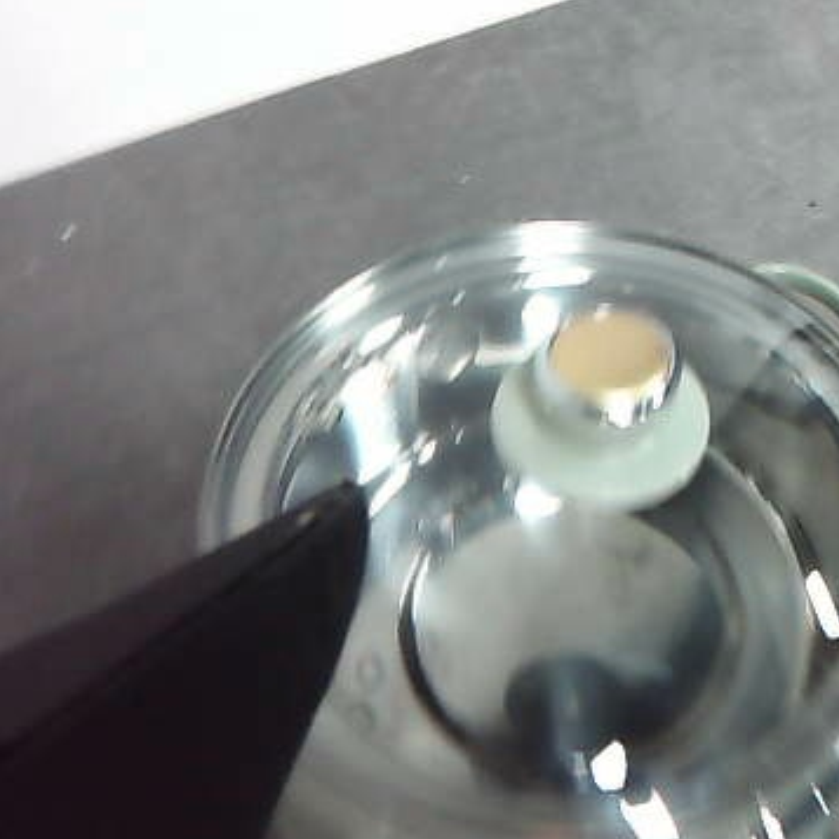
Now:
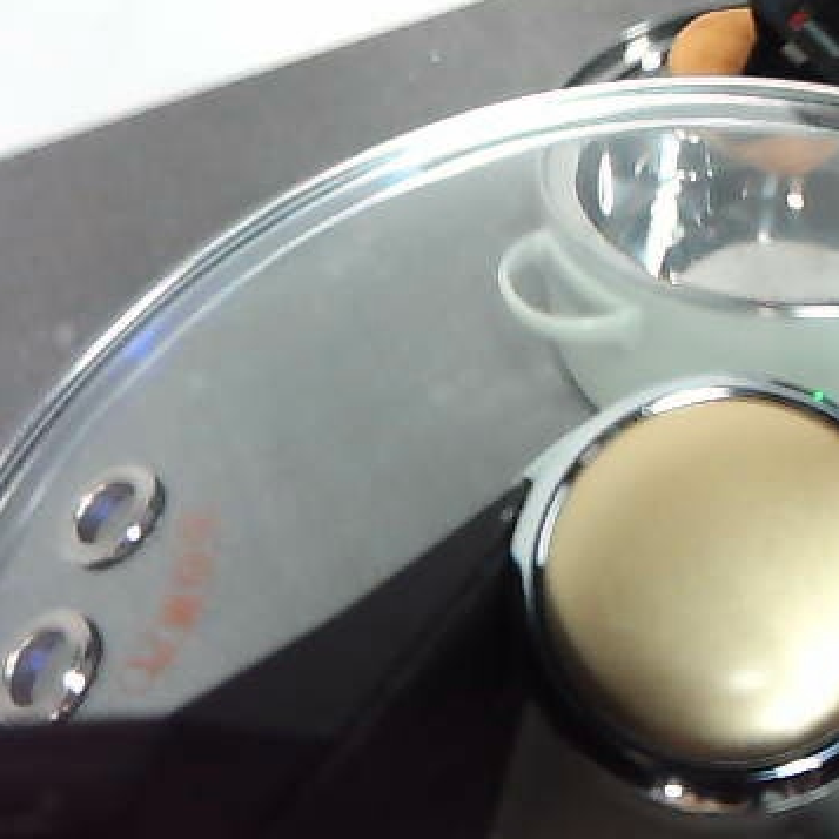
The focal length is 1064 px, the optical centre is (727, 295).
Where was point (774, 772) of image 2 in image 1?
moved
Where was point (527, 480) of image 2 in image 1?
moved
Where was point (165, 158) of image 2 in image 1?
out of view
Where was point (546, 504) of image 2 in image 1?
moved
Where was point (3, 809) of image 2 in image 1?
on the gripper
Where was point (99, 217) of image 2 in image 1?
out of view
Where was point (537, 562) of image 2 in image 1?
moved
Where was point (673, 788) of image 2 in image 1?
moved
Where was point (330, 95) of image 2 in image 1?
out of view
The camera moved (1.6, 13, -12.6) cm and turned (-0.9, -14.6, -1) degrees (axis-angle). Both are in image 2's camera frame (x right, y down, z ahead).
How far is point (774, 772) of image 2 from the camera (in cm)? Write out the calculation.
In image 1: it moved, so can't triangulate
Estimated depth ~ 9.2 cm
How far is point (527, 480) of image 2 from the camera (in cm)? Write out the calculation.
In image 1: it moved, so can't triangulate
Estimated depth ~ 12.2 cm
